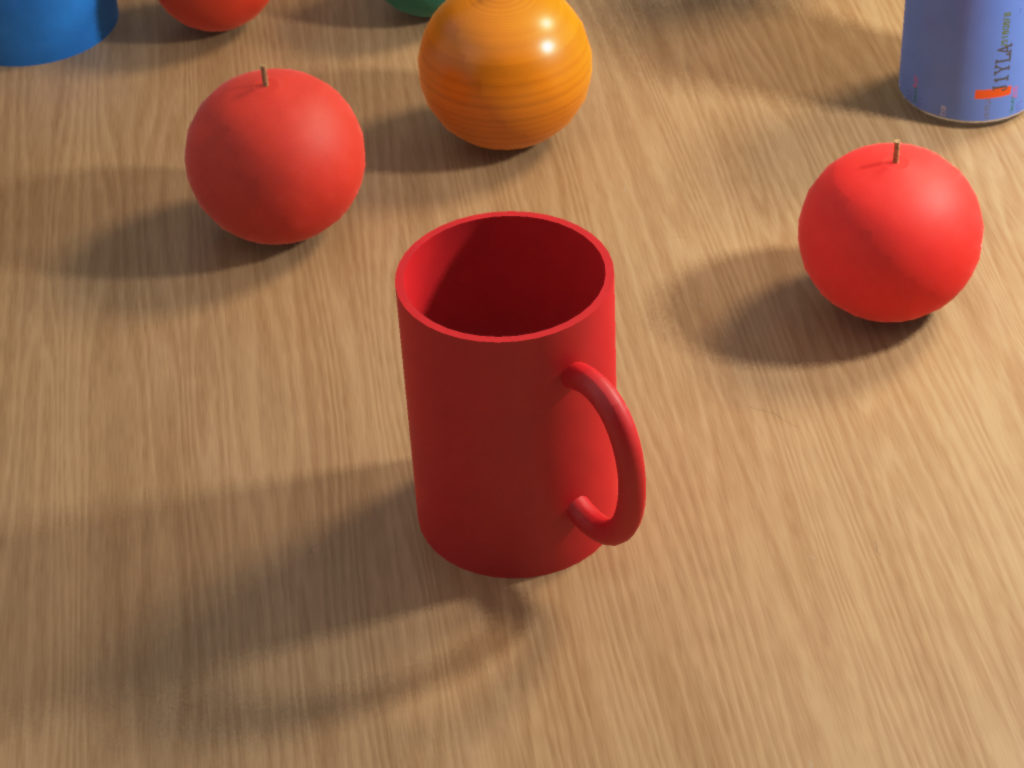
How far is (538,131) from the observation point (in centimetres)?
100.8

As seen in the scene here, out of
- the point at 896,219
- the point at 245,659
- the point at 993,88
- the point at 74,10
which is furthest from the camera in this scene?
the point at 74,10

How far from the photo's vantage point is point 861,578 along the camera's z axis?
2.645 feet

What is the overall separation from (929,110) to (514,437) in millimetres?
362

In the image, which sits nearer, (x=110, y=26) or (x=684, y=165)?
(x=684, y=165)

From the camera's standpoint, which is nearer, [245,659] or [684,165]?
[245,659]

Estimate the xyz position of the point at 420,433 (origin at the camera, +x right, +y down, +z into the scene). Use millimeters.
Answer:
(-33, 18, 794)

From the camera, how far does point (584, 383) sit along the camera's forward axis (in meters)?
0.750

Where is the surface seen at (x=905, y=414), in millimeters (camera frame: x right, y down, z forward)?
(157, 12, 876)

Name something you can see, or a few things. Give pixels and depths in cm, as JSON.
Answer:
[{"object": "mug", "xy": [516, 397], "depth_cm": 75.9}]

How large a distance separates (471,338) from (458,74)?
27.6 centimetres

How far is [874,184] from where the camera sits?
0.883 metres

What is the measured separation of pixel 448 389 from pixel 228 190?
223 millimetres

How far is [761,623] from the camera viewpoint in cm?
79.1

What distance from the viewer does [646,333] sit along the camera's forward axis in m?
0.924

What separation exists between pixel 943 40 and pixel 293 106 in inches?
11.91

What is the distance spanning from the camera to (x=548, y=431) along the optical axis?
77.2 centimetres

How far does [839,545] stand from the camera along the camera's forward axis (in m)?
0.820
